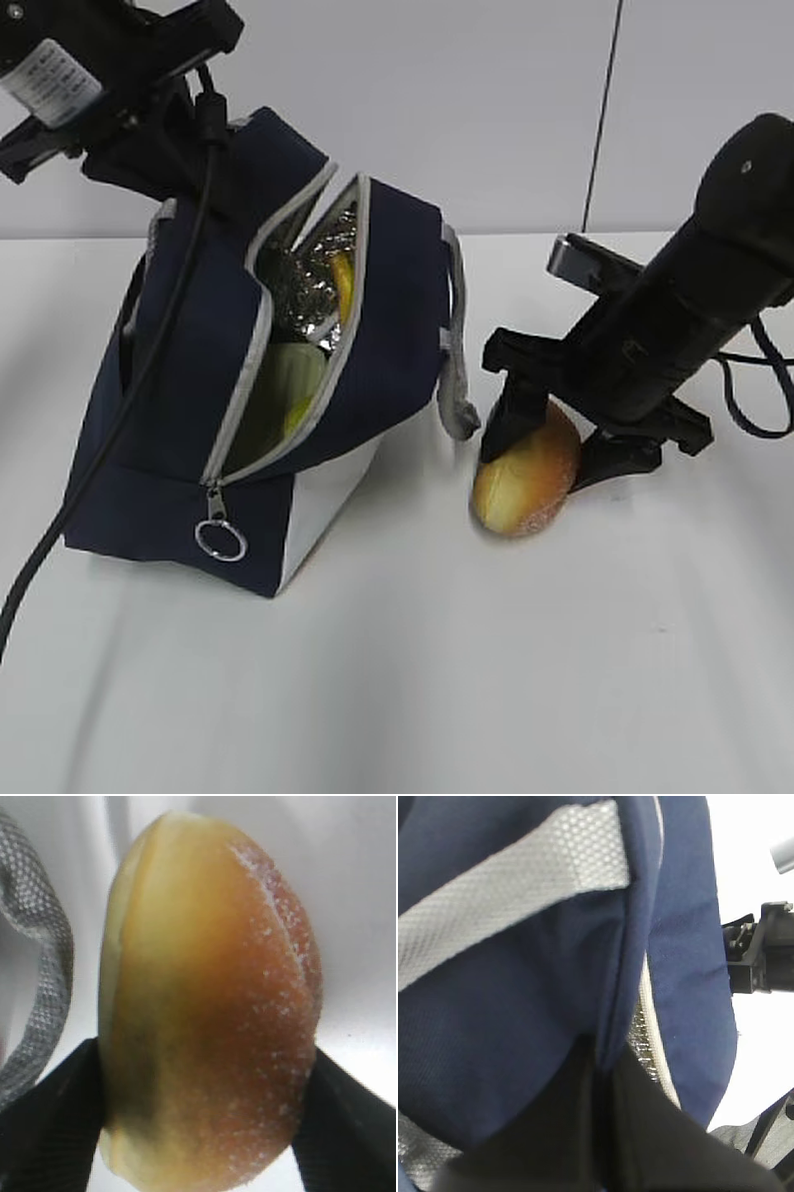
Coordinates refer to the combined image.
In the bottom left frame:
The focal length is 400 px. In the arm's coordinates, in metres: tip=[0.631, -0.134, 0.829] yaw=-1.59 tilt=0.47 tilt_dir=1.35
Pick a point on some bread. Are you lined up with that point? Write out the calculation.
Bread: at (213, 1020)
Spot straight below the gripper: (194, 1063)
Offset right in the image ≈ 0.015 m
Offset up in the image ≈ 0.028 m
Image right, in the arm's axes = (cos(yaw), sin(yaw)) = (cos(-1.59), sin(-1.59)) = (-0.019, -1.000)
Image up, in the arm's axes = (-sin(yaw), cos(yaw)) = (1.000, -0.019)
Move = offset right * image right + offset up * image up = 0.015 * (-0.019, -1.000) + 0.028 * (1.000, -0.019) = (0.028, -0.016) m
Goal = tip + move = (0.631, -0.134) + (0.028, -0.016) = (0.659, -0.150) m
Length of the move = sqrt(0.028^2 + (-0.016)^2) = 0.032 m
Lined up (within 0.02 m)? 0.032 >= 0.02, so no
